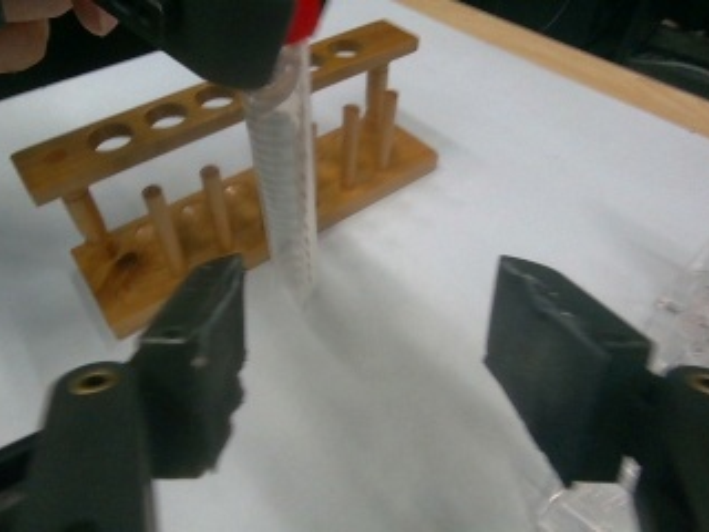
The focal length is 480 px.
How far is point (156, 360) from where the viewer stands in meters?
0.07

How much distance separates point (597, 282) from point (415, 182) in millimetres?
131

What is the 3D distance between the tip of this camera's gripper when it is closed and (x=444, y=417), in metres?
0.14

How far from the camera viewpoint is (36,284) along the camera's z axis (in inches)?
10.73

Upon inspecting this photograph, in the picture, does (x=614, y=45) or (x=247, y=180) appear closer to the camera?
(x=247, y=180)

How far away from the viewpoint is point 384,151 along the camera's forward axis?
31.5 centimetres

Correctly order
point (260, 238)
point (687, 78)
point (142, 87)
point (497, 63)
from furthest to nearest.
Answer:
point (687, 78) > point (497, 63) > point (142, 87) > point (260, 238)

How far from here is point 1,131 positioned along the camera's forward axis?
372mm

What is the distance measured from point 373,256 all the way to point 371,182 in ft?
0.17

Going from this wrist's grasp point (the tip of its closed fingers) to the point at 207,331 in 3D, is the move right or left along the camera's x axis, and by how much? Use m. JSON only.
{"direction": "left", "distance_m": 0.022}

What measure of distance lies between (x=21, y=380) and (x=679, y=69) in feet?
6.87

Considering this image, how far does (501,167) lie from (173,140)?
234 millimetres

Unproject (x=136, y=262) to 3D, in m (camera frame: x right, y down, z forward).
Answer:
(-0.125, -0.002, 0.267)

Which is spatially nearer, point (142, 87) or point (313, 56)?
point (313, 56)

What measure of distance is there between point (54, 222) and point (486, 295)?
28.0 centimetres

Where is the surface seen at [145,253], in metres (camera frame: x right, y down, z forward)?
(-0.122, -0.007, 0.271)

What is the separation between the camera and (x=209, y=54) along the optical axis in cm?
9.0

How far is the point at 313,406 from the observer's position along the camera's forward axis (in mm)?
232

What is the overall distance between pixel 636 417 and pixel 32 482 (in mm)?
79

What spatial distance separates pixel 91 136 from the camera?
0.23 meters

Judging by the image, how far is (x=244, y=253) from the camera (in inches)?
10.85

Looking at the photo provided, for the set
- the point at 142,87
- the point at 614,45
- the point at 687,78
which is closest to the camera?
the point at 142,87

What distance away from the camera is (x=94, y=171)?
21.4 centimetres

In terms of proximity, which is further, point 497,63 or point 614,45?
point 614,45

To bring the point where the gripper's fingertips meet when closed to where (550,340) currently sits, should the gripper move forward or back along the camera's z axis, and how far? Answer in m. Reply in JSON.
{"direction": "back", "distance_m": 0.031}

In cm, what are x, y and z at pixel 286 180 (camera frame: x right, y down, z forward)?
(-1.8, -2.3, 12.7)

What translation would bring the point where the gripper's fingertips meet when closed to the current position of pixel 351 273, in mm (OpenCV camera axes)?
(-3, -2, 176)
